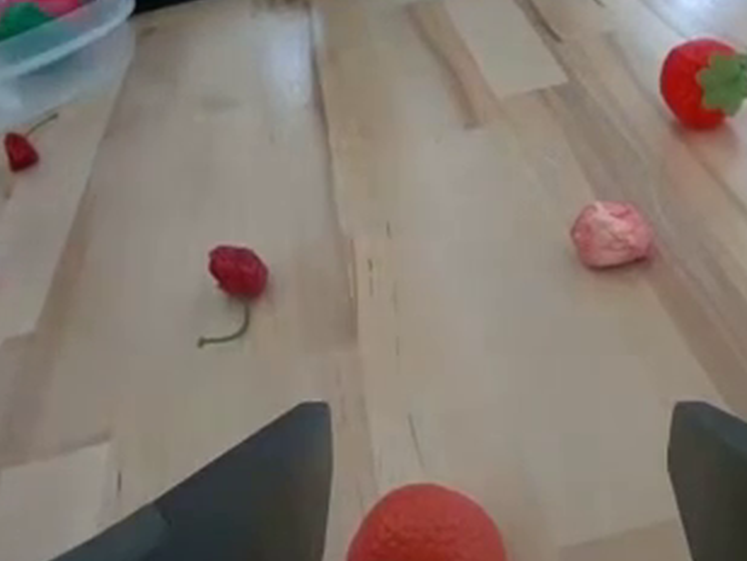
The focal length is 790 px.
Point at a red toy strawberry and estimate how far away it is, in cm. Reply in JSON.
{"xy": [704, 73], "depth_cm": 34.3}
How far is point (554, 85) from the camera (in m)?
0.422
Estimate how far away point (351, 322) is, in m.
0.304
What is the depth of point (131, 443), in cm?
27.7
